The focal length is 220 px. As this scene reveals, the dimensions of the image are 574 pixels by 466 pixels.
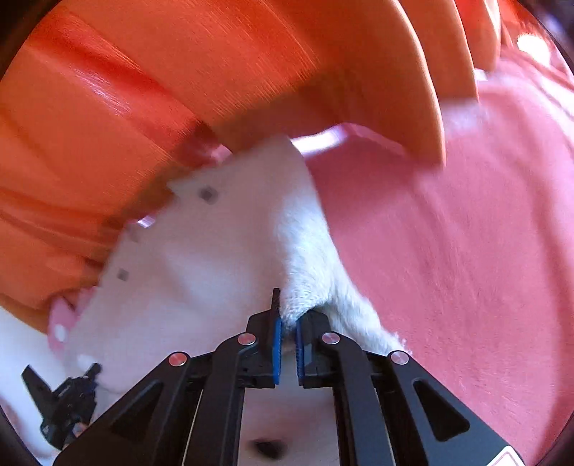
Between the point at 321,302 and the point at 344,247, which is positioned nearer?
the point at 321,302

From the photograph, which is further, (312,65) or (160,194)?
(160,194)

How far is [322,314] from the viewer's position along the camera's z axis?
9.8cm

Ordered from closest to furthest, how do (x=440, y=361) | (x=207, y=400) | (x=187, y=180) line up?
1. (x=207, y=400)
2. (x=440, y=361)
3. (x=187, y=180)

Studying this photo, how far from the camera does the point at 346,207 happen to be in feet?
0.53

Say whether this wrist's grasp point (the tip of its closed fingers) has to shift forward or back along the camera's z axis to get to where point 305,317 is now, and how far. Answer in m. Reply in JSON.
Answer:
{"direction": "back", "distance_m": 0.034}

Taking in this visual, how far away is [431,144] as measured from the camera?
13.6 cm

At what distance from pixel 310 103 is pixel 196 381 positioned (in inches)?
9.27

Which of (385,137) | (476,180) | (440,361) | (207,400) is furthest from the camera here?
(385,137)

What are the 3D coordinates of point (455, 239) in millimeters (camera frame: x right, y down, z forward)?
(105, -2, 113)

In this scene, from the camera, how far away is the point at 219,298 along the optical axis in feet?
0.53

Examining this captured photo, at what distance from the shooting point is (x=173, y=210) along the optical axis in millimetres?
260

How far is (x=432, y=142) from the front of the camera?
0.441 ft

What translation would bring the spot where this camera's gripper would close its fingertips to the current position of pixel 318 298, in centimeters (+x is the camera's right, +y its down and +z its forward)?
(1.2, -1.0, -2.8)

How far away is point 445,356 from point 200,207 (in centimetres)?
25.5

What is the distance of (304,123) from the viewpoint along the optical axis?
0.21 meters

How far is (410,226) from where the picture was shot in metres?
0.13

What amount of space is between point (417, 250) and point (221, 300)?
144 mm

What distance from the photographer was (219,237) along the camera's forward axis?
191mm

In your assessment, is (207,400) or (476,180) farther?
(476,180)

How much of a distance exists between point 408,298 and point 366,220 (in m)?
0.06

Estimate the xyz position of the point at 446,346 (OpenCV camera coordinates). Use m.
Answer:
(0.085, 0.057, 0.089)

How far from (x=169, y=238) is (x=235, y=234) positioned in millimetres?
105

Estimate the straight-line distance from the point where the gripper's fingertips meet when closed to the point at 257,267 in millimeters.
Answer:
43

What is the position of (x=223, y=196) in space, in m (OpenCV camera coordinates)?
(-0.069, -0.047, 0.216)

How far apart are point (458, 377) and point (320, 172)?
0.617ft

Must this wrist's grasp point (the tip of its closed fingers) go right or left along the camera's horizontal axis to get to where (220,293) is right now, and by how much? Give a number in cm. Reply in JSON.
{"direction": "left", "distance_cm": 5.6}
